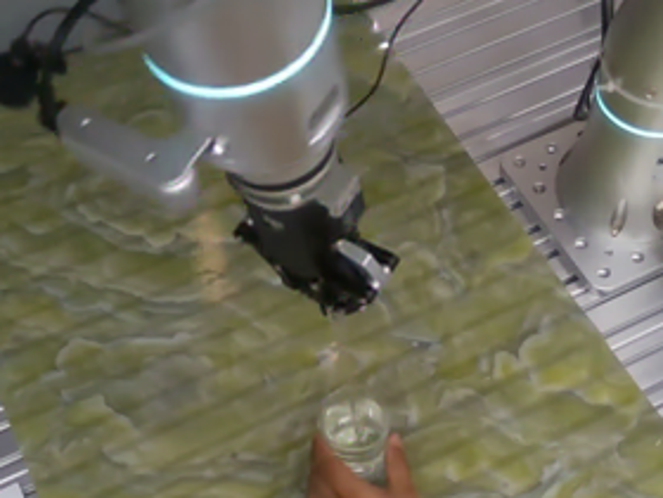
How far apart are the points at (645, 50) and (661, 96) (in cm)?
5.4
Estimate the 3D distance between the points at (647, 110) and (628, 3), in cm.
10.9
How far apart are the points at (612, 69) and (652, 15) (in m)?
0.092
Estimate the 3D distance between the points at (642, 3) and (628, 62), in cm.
6.6
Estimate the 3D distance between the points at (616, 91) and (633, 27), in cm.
7.9
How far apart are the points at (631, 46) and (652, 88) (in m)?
0.048
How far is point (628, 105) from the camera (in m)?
1.095
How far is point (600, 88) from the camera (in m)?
1.126
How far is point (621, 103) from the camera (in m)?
1.100
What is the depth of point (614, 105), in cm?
111.1
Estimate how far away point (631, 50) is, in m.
1.047
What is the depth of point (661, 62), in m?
1.033
